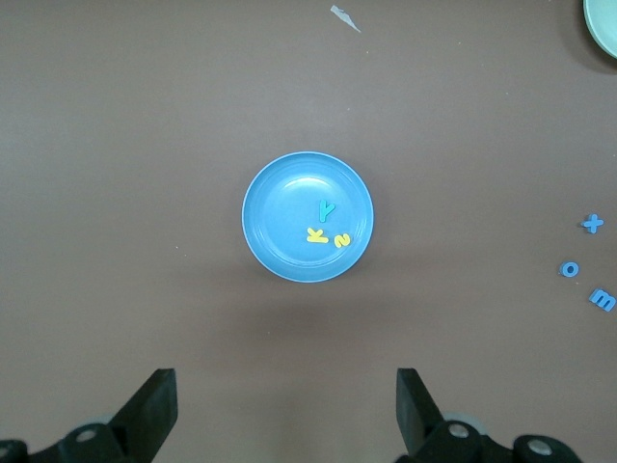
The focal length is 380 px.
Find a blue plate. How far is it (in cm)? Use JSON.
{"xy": [284, 222], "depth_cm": 57.8}
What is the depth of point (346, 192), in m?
0.569
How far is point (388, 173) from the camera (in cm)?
57.3
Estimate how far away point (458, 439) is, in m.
0.100
